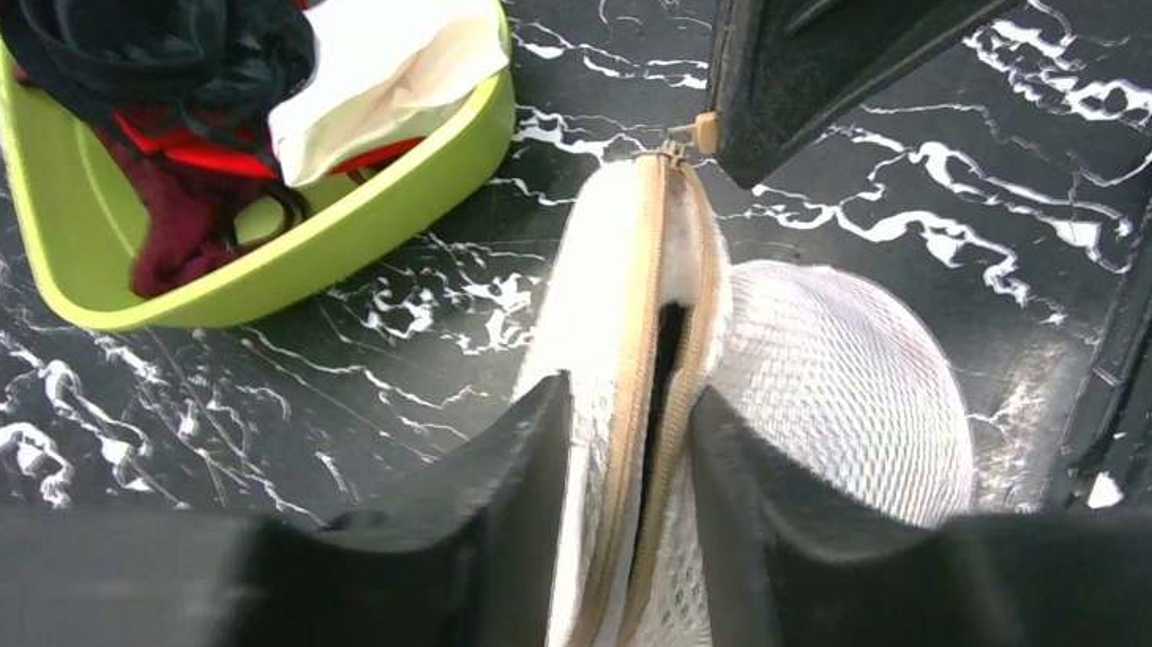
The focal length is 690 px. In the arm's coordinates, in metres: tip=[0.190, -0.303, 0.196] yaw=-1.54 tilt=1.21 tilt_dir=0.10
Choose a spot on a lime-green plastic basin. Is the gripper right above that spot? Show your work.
Lime-green plastic basin: at (79, 209)
Where the gripper would land: (627, 397)
Offset right in the image ≈ -0.349 m
Offset up in the image ≈ 0.150 m
Image right, in the arm's axes = (cos(yaw), sin(yaw)) = (cos(-1.54), sin(-1.54)) = (0.031, -1.000)
Image up, in the arm's axes = (-sin(yaw), cos(yaw)) = (1.000, 0.031)
Move = offset right × image right + offset up × image up = -0.349 × (0.031, -1.000) + 0.150 × (1.000, 0.031) = (0.139, 0.354) m
Target = tip + move = (0.190, -0.303) + (0.139, 0.354) = (0.329, 0.051) m
Distance to move = √(0.139² + 0.354²) = 0.380 m
Lined up (within 0.02 m)? 0.380 ≥ 0.02, so no
